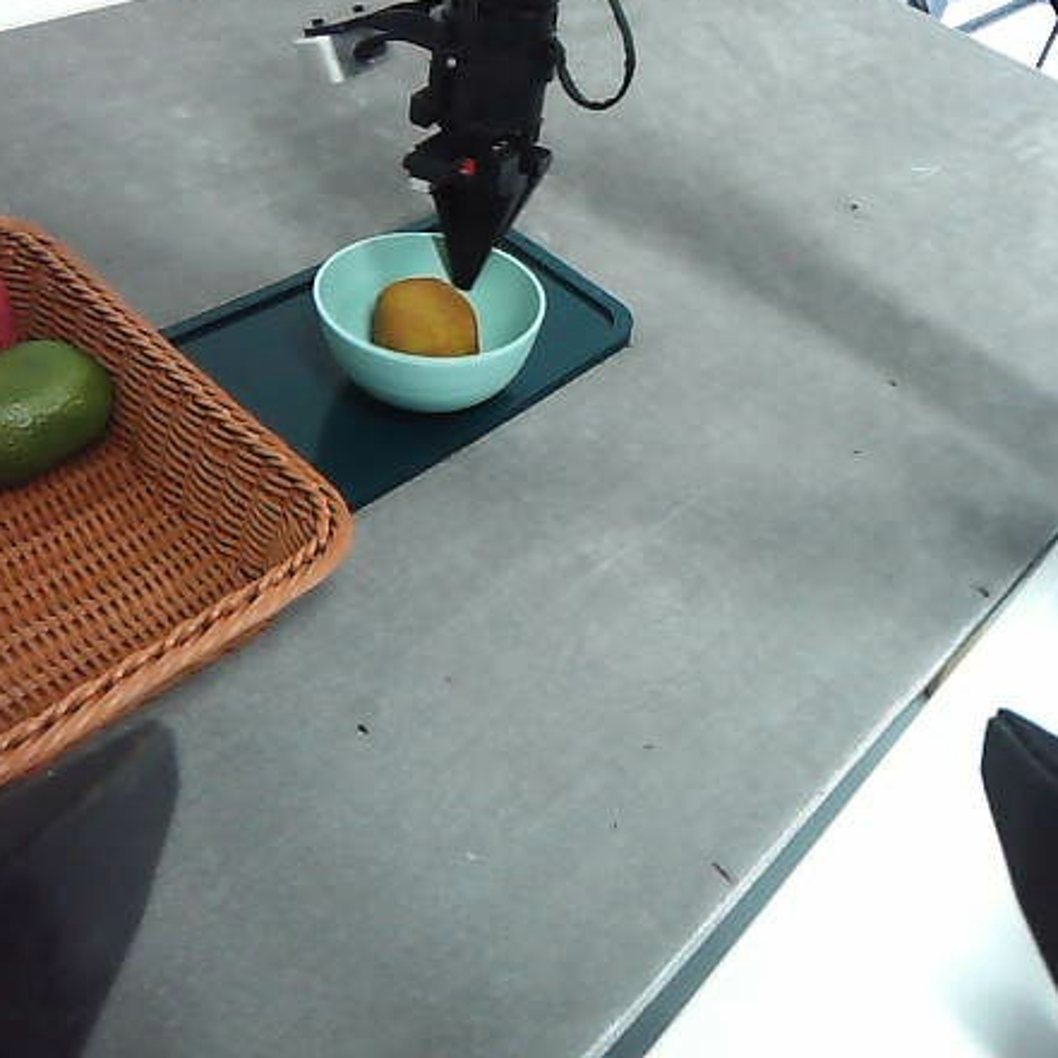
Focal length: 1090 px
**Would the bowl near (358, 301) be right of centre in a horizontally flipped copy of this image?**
yes

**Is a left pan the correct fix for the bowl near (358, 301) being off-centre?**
yes

